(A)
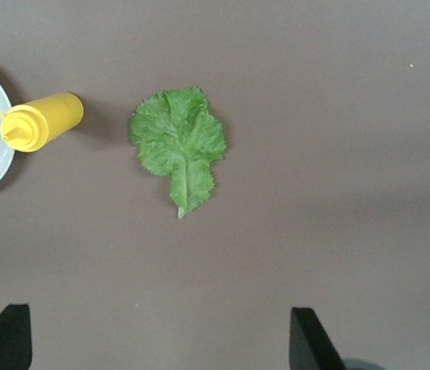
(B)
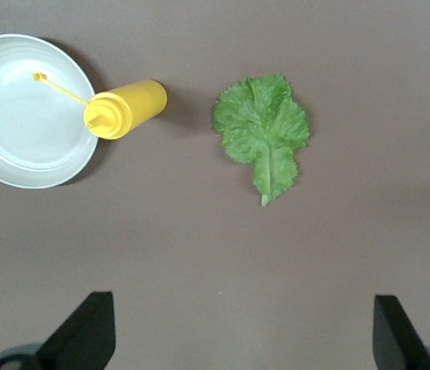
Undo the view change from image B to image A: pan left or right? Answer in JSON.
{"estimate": "left"}
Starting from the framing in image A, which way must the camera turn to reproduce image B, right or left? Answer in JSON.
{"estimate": "left"}
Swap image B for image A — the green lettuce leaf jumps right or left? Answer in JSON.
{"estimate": "left"}
